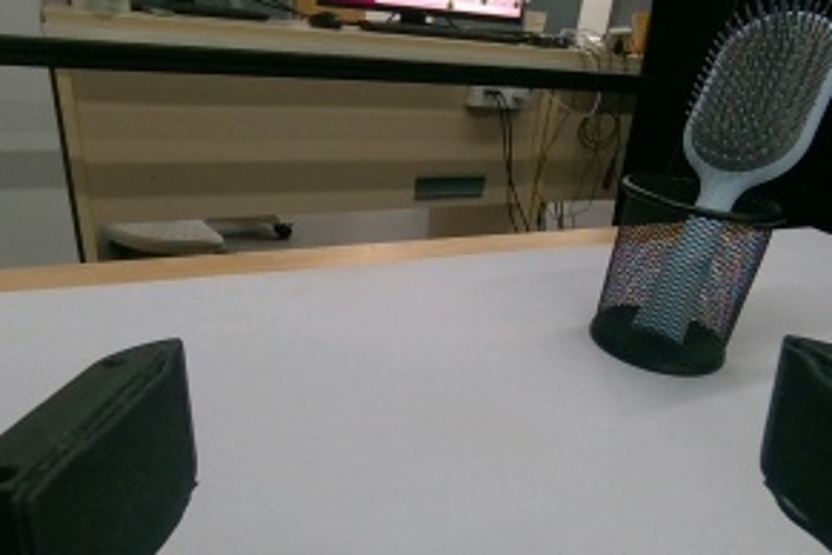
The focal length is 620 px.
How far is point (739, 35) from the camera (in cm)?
37.0
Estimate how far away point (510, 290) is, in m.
0.450
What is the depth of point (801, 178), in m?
1.107
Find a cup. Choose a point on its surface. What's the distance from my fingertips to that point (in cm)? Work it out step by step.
Where the fingertips would meet: pixel (466, 361), depth ≈ 11.2 cm
Cup: pixel (713, 307), depth ≈ 34.3 cm
Ahead = object depth - fingertip depth = 34.3 - 11.2 = 23.1 cm
Right of the fingertips ≈ 16.0 cm
Down from the fingertips ≈ -1.6 cm
Distance = sqrt(ahead^2 + right^2 + down^2) = sqrt(23.1^2 + 16.0^2 + (-1.6)^2) = 28.1 cm
